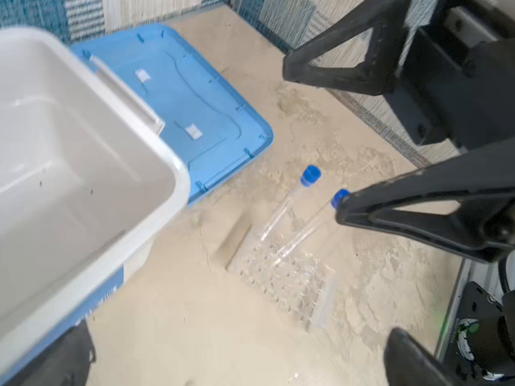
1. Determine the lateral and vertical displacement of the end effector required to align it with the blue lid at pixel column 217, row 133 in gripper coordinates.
The alignment correction needed for the blue lid at pixel column 217, row 133 in the end effector's frame is 0.029 metres left and 0.089 metres down.
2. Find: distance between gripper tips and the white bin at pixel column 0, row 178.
The fingertips are 0.394 metres from the white bin at pixel column 0, row 178.
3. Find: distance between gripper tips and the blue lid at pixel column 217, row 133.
The fingertips are 0.439 metres from the blue lid at pixel column 217, row 133.
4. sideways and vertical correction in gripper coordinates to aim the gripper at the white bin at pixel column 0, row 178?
The in-plane displacement from the gripper axis to the white bin at pixel column 0, row 178 amounts to 0.280 metres left and 0.082 metres down.
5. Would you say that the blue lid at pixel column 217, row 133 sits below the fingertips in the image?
No.
